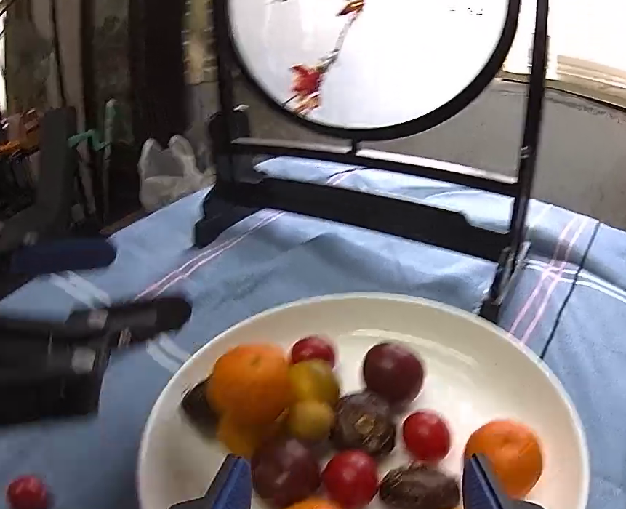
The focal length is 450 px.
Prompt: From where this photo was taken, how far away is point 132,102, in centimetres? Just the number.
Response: 150.1

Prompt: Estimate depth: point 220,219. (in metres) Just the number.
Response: 0.542

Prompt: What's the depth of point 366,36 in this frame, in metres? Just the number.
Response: 0.383

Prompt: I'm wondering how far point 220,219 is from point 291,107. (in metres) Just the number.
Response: 0.166

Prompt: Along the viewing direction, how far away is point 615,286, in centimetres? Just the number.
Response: 39.3

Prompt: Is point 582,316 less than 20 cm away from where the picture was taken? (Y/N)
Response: N

